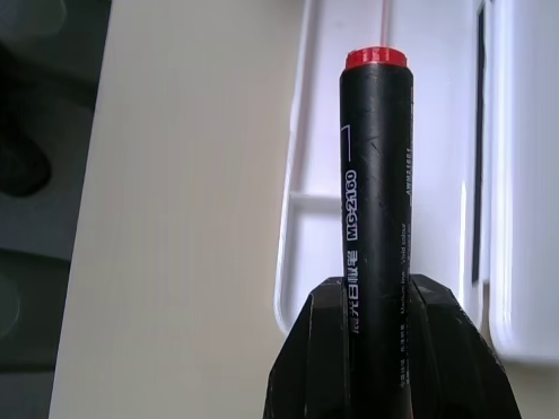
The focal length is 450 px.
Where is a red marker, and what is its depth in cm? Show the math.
Location: (376, 223)
Endpoints: (344, 262), (409, 261)
Apparent span = √((409 - 344)² + (262 - 261)²) = 65 px
Real span ≈ 1.6 cm
Depth = focal length · real span / apparent span = 450 · 1.6 / 65 = 11.1 cm
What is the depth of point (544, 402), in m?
0.195
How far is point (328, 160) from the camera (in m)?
0.202
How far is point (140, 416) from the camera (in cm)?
18.1
